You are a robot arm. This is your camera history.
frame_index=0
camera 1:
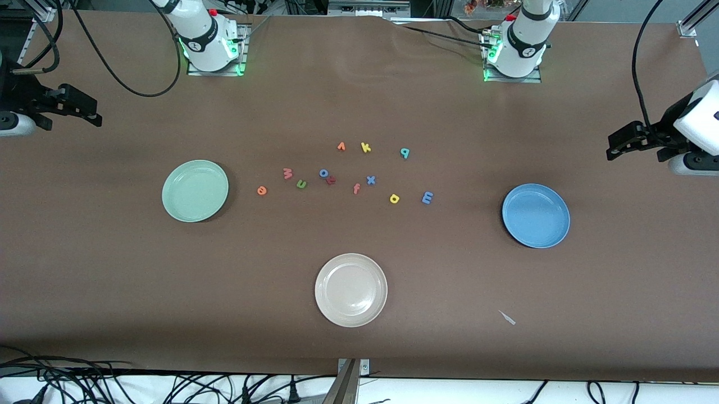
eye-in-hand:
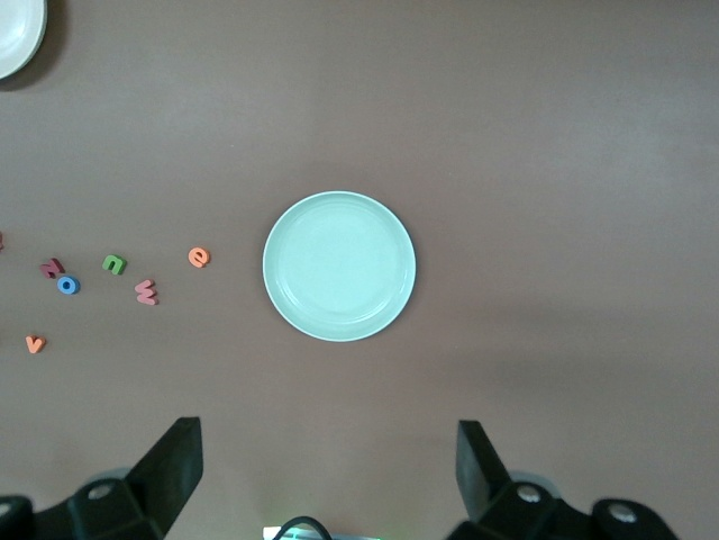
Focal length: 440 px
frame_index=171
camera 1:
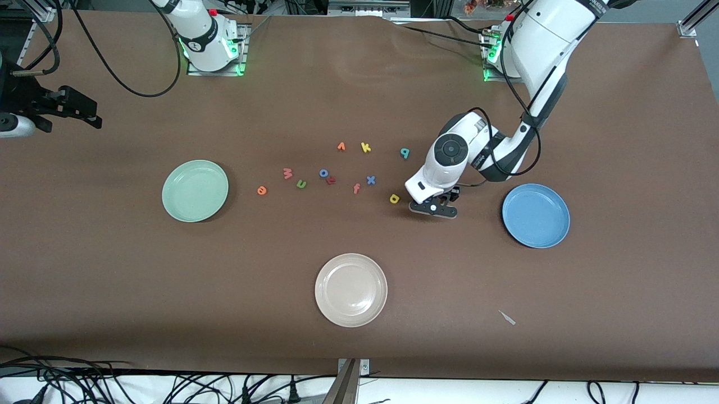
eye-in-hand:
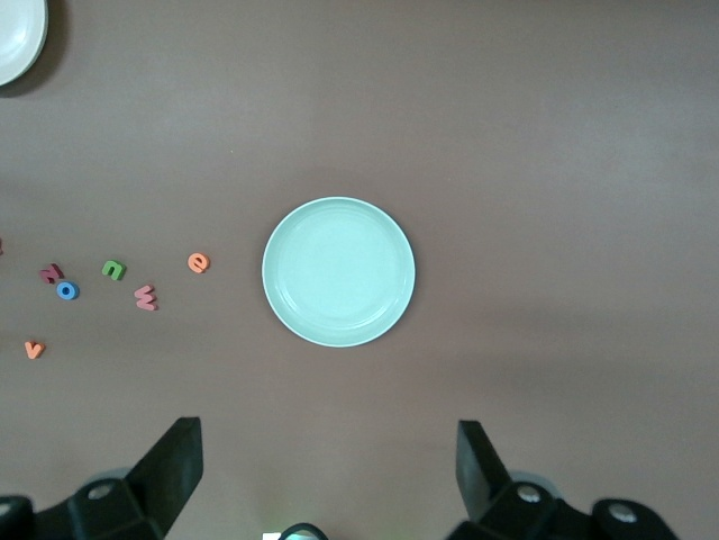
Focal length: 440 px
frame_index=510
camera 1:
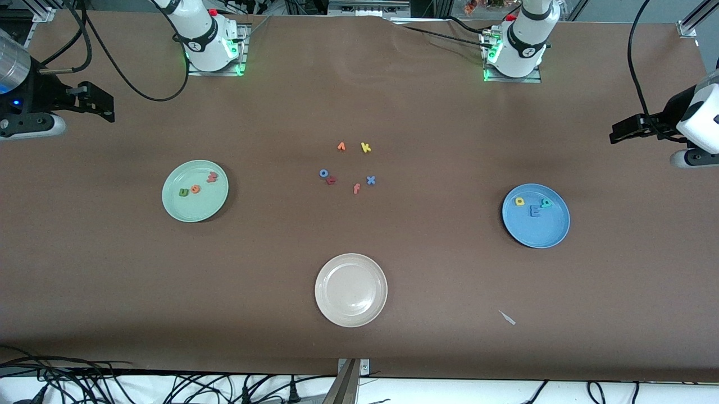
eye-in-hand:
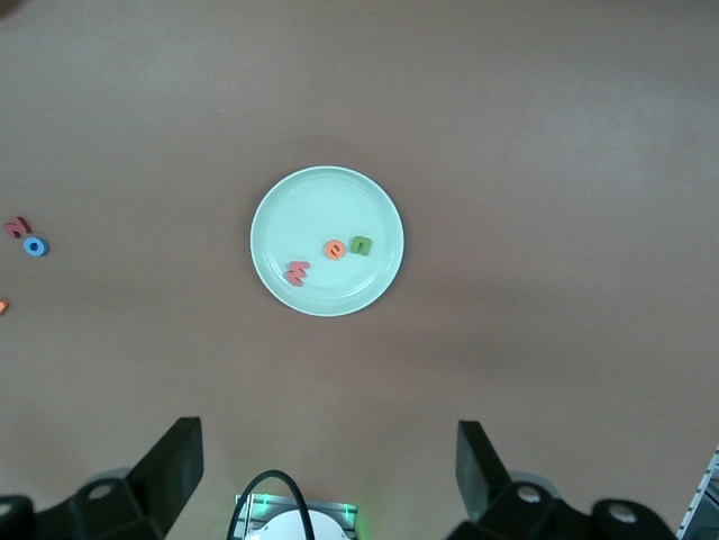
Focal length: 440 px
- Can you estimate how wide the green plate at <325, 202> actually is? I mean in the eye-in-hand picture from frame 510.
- It's about 0.199 m across.
